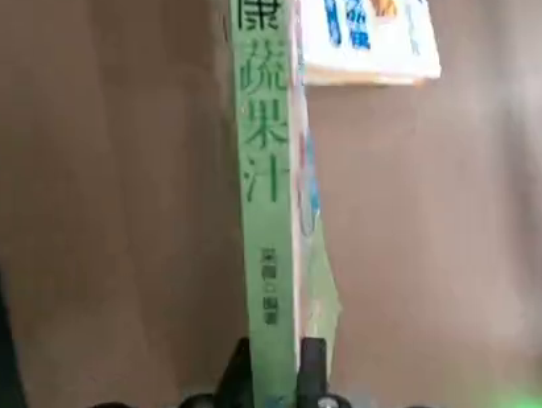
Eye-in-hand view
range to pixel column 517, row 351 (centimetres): 70
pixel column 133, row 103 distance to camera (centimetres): 33
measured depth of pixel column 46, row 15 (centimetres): 29
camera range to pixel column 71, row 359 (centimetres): 29
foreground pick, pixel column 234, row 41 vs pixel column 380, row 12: pixel column 234, row 41
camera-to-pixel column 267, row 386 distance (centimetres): 13
